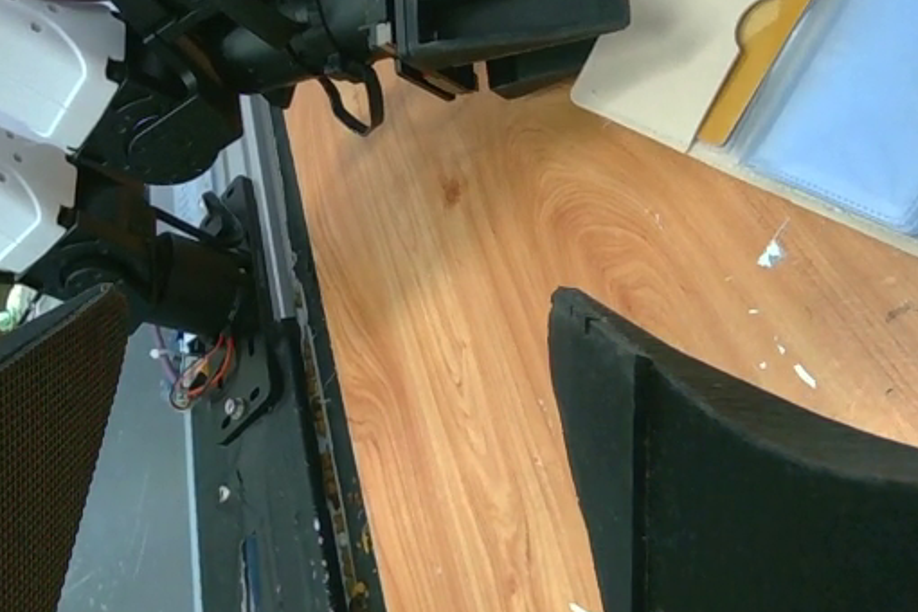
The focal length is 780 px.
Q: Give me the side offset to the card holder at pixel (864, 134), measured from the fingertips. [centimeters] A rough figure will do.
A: 16 centimeters to the right
